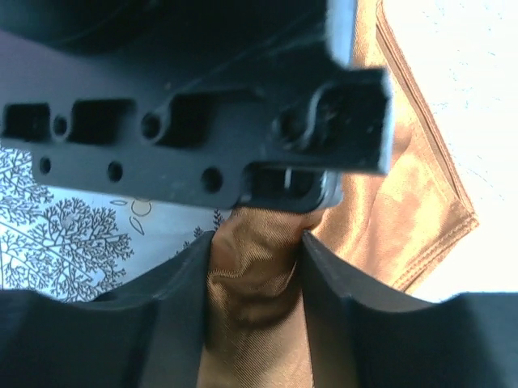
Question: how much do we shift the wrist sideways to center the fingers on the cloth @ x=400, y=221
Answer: 0.09 m right, roughly.

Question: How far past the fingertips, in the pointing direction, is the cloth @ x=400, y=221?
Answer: 0.04 m.

